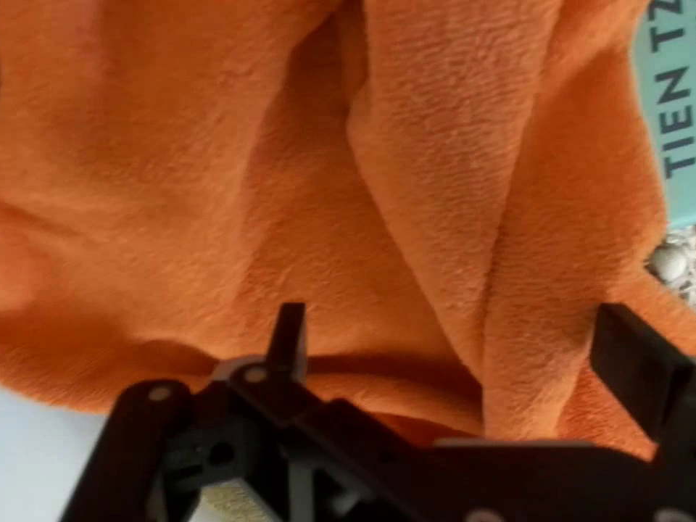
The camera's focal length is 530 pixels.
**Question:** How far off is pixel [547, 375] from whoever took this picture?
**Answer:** 16.2 cm

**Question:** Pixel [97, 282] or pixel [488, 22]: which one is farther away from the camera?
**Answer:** Pixel [97, 282]

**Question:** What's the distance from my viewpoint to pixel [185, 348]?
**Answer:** 20.5 cm

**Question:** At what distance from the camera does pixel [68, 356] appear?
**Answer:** 20.2 cm

